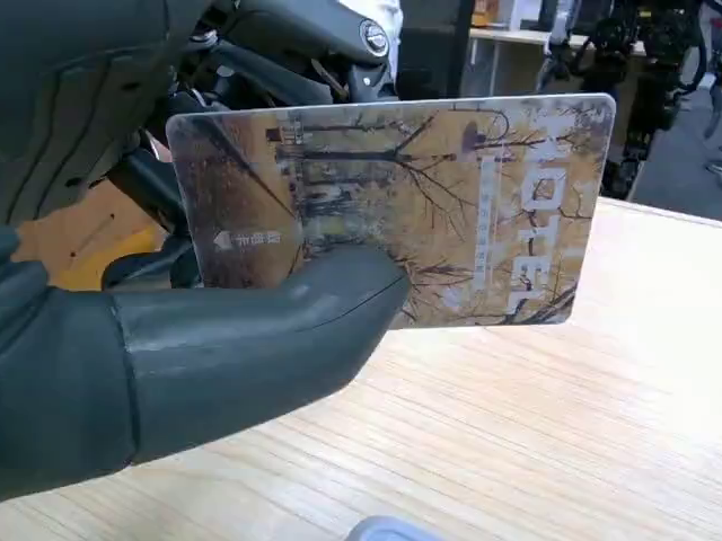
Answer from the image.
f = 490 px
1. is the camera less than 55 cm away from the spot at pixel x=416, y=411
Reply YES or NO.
YES.
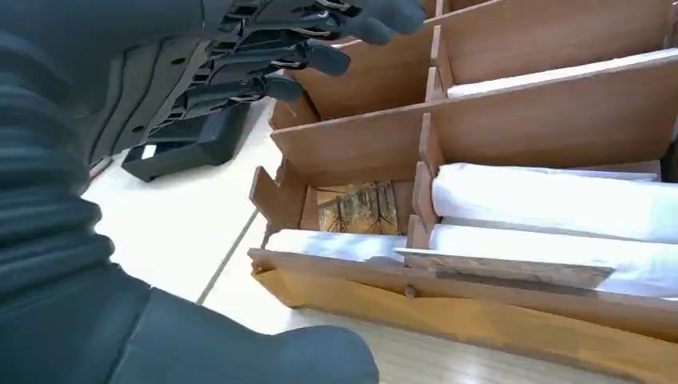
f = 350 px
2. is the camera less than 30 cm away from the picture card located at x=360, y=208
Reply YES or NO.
YES.
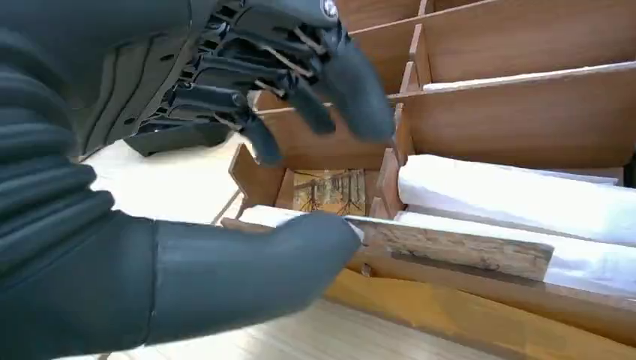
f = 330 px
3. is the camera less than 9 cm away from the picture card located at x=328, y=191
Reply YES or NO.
NO.
